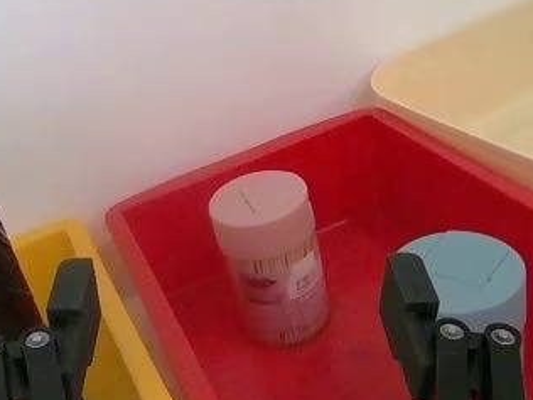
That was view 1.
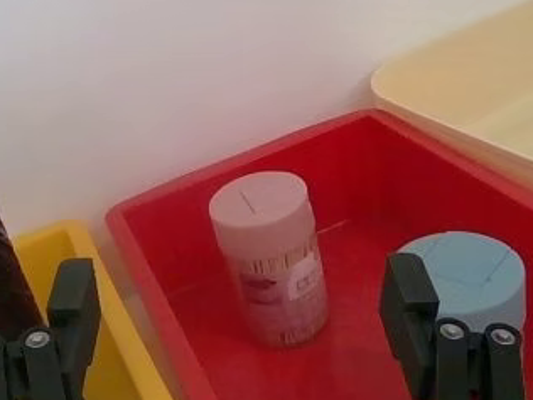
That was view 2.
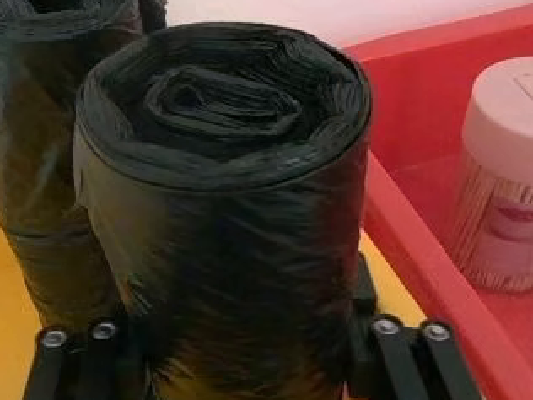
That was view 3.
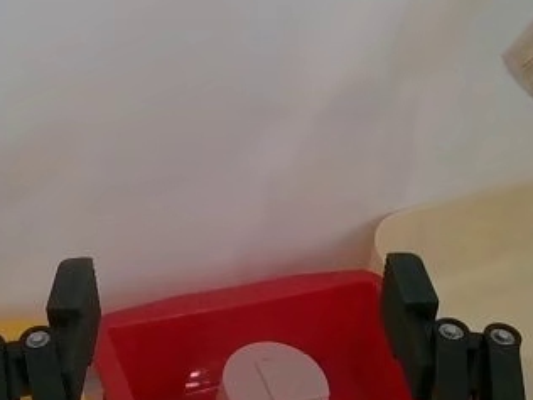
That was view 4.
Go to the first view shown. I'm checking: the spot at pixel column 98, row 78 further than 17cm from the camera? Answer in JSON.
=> {"value": true}
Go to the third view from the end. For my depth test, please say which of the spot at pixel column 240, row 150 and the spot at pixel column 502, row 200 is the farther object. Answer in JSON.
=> {"value": "spot at pixel column 240, row 150"}
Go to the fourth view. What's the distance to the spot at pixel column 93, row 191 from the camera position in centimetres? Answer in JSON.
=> {"value_cm": 32.6}
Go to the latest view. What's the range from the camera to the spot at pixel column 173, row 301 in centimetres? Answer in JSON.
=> {"value_cm": 36.0}
